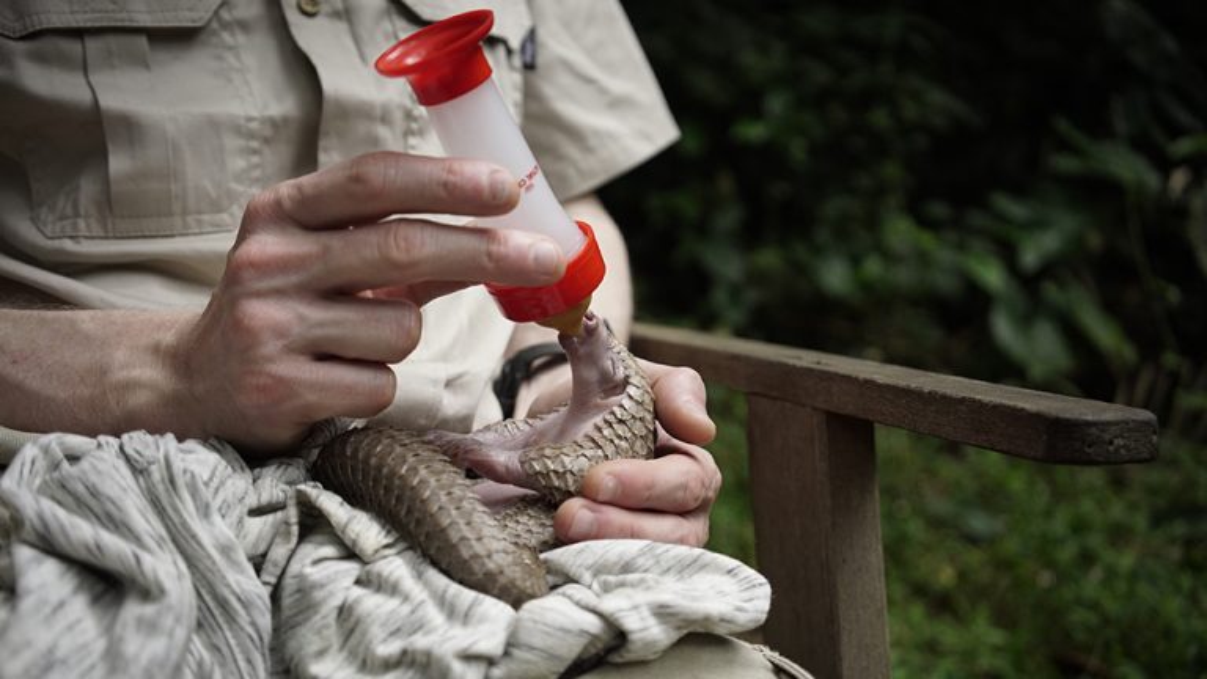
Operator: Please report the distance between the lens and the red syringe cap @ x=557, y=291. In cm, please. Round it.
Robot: 53
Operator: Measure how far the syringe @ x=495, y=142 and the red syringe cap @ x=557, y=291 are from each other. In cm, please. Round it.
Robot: 5
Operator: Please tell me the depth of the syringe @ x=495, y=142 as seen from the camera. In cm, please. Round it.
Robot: 52
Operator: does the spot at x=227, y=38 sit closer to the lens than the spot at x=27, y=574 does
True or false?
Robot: False.
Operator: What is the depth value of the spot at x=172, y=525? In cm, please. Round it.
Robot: 49
